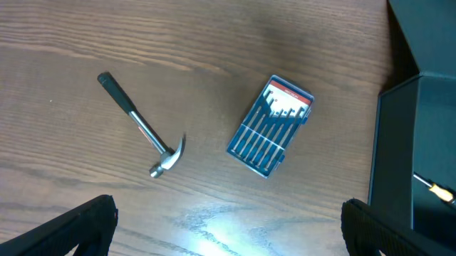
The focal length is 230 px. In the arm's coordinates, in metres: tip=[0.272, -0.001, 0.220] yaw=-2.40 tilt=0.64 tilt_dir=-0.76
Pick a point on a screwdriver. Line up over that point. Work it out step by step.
Screwdriver: pixel (442, 193)
Going straight down, the gripper lands at: (237, 182)
Gap right in the picture ≈ 0.260 m
Gap up in the picture ≈ -0.011 m
Picture right, in the arm's axes = (cos(yaw), sin(yaw)) = (cos(-2.40), sin(-2.40)) = (-0.737, -0.675)
Picture up, in the arm's axes = (-sin(yaw), cos(yaw)) = (0.675, -0.737)
Move = gap right * picture right + gap up * picture up = 0.260 * (-0.737, -0.675) + (-0.011) * (0.675, -0.737) = (-0.199, -0.167) m
New position = tip + move = (0.272, -0.001) + (-0.199, -0.167) = (0.073, -0.168) m
Distance to move = sqrt((-0.199)^2 + (-0.167)^2) = 0.260 m
Lined up to begin with (within 0.02 m)? 0.260 >= 0.02, so no
